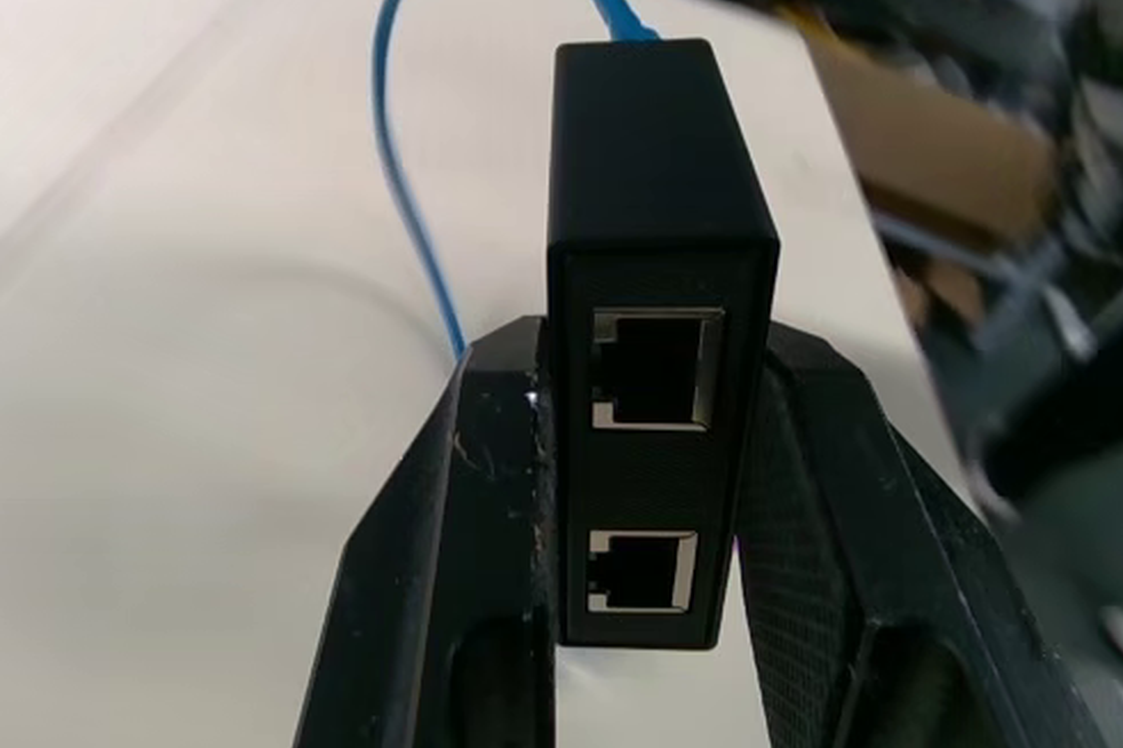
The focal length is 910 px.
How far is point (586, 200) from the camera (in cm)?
8.1
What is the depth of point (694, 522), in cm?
9.1
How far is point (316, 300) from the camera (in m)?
0.32
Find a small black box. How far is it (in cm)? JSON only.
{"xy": [664, 241], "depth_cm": 7.6}
